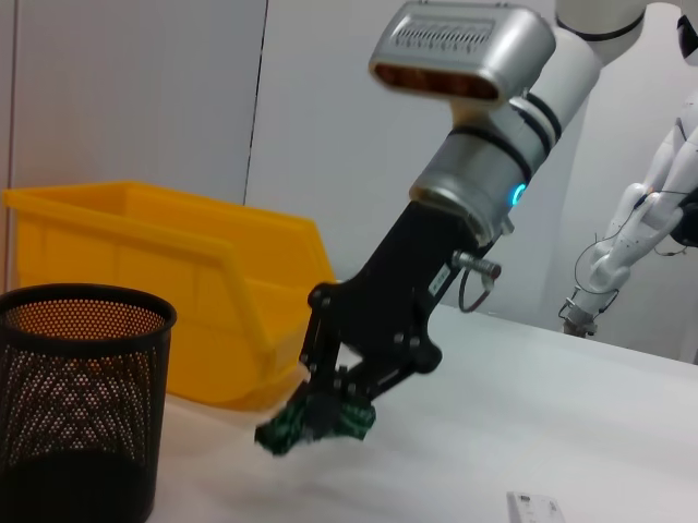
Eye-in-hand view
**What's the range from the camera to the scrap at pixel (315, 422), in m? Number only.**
0.326

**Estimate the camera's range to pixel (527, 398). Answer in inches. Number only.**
22.0

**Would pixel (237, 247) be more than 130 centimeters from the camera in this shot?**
no

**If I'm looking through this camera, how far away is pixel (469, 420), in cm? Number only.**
50.2

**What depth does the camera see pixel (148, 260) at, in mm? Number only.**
443

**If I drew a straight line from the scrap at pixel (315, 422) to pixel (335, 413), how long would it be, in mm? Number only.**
11

